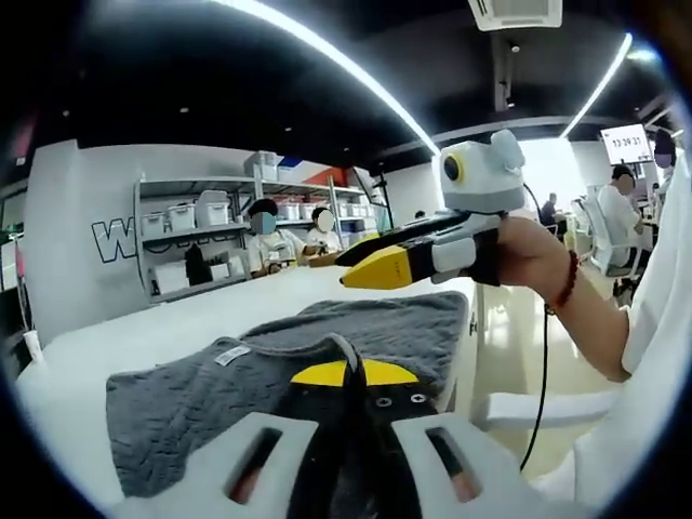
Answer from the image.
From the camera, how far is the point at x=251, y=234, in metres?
3.096 metres from the camera.
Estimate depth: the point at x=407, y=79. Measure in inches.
Its depth is about 92.9 inches.
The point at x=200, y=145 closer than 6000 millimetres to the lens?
Yes.
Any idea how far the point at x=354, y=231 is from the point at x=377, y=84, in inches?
Looks like 118.0 inches.
